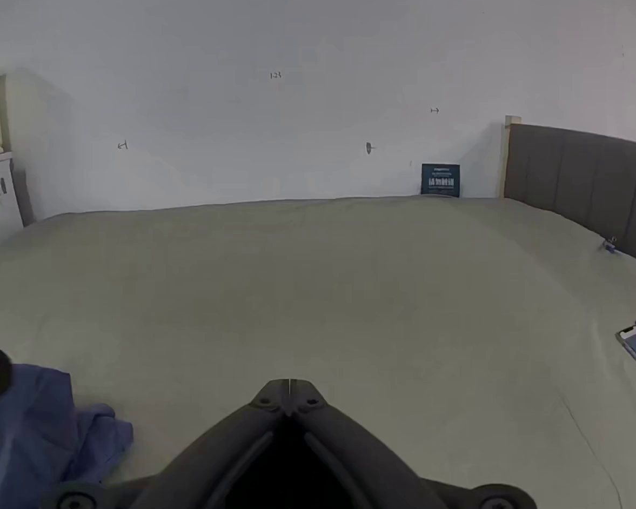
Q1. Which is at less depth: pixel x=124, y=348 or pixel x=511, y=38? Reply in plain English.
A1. In the comparison between pixel x=124, y=348 and pixel x=511, y=38, the closer to the camera is pixel x=124, y=348.

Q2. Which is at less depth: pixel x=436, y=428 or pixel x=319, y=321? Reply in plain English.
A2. In the comparison between pixel x=436, y=428 and pixel x=319, y=321, the closer to the camera is pixel x=436, y=428.

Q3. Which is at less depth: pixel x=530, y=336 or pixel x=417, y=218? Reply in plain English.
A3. In the comparison between pixel x=530, y=336 and pixel x=417, y=218, the closer to the camera is pixel x=530, y=336.

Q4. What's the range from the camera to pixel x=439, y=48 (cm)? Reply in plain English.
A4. Relative to the camera, pixel x=439, y=48 sits at a depth of 96.4 cm.

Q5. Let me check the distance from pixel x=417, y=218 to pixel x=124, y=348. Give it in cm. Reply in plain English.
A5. As the crow flies, pixel x=417, y=218 to pixel x=124, y=348 is 78.4 cm.

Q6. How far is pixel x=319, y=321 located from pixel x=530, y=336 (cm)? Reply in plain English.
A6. The Euclidean distance from pixel x=319, y=321 to pixel x=530, y=336 measures 31.2 cm.

